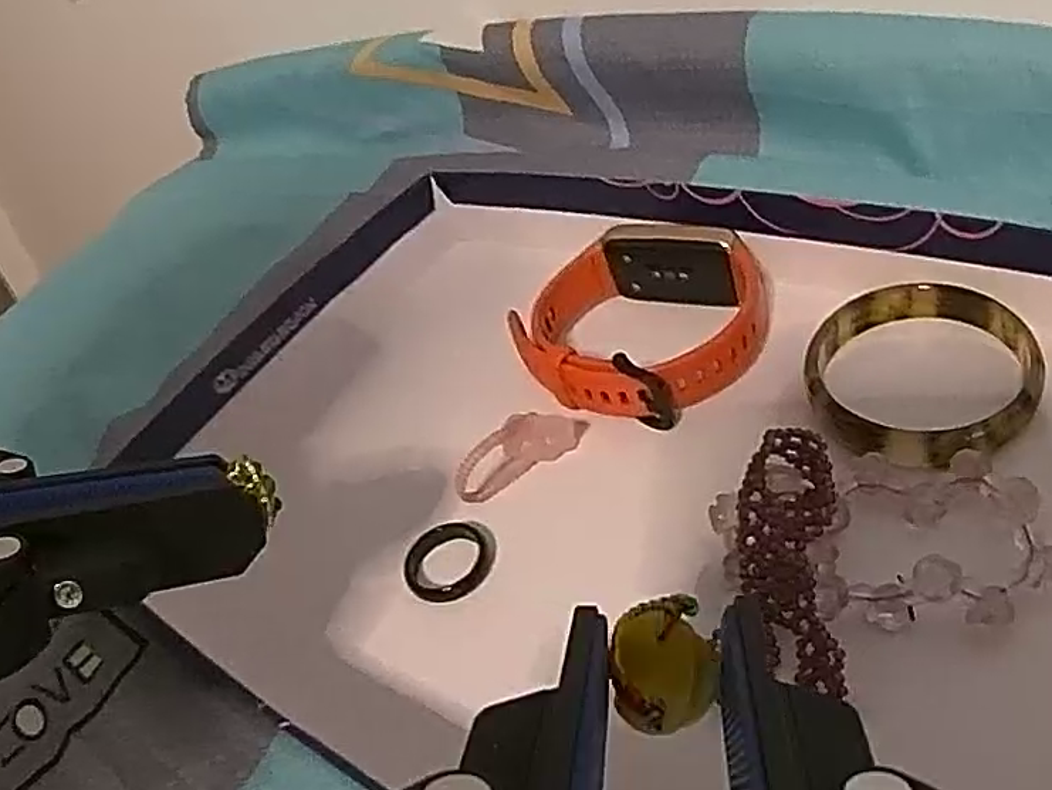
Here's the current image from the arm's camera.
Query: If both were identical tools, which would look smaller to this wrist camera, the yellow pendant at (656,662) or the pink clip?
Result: The pink clip
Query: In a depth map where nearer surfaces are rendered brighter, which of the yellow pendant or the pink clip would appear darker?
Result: The pink clip
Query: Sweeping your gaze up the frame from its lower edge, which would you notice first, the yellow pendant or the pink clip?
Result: The yellow pendant
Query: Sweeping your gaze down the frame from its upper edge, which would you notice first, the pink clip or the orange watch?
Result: The orange watch
